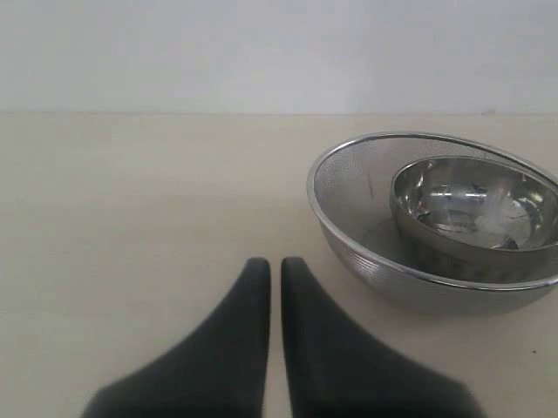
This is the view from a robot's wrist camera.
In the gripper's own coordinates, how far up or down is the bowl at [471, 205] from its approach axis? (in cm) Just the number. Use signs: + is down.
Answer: 6.6
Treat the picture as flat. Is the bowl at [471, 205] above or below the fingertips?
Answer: Above
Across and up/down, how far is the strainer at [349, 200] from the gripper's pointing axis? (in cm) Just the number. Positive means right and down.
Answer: 6.3, 7.2
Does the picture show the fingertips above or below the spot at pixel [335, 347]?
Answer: Above
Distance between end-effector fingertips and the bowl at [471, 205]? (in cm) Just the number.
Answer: 28.9
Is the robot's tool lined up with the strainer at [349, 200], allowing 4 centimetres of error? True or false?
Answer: False
